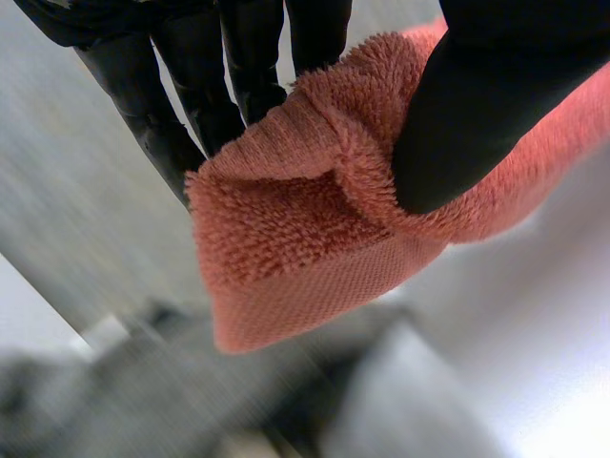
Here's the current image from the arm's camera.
Question: Out of point (164, 194) and point (329, 376), which one is the farther away?
Answer: point (164, 194)

Question: How far is point (296, 356) from me, looking through this camera, in inches? Just the number.
Answer: 11

Question: How far back from the lens is point (281, 356), in inches? Just the number.
Answer: 10

